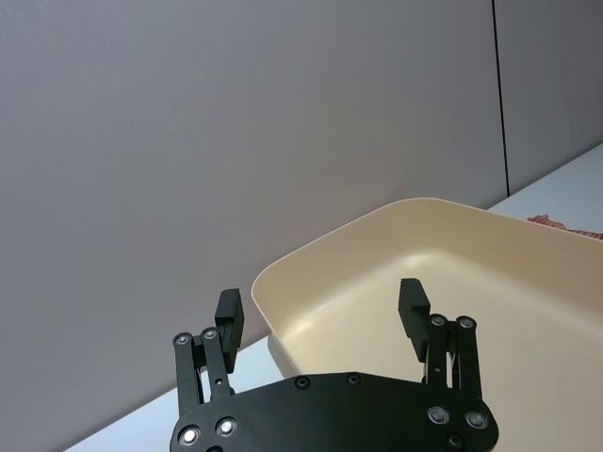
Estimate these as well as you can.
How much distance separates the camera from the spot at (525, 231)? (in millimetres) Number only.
345
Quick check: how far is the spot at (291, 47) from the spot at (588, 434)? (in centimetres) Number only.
38.8
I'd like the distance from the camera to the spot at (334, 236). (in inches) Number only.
16.9
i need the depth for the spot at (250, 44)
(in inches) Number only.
13.4
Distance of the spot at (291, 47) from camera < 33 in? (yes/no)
Yes.
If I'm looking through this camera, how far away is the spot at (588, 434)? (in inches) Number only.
9.8
